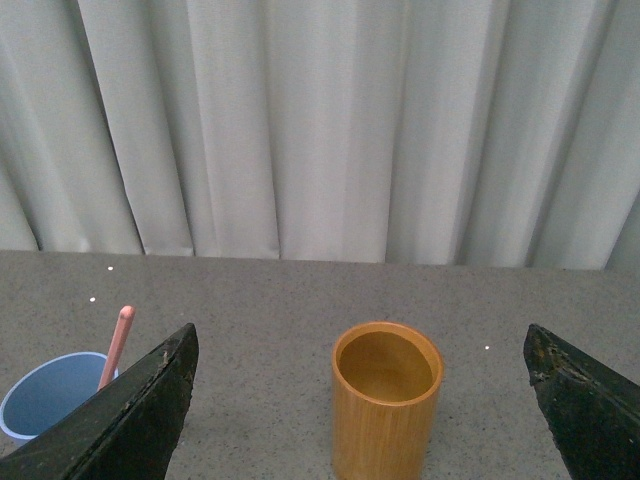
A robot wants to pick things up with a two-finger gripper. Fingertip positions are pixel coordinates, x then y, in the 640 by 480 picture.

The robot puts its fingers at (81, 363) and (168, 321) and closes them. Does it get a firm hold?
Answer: Yes

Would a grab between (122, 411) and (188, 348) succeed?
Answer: No

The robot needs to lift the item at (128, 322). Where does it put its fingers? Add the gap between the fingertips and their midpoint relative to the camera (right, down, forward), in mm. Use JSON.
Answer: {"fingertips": [[96, 344], [158, 344]], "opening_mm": 40, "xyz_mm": [-126, 65, 258]}

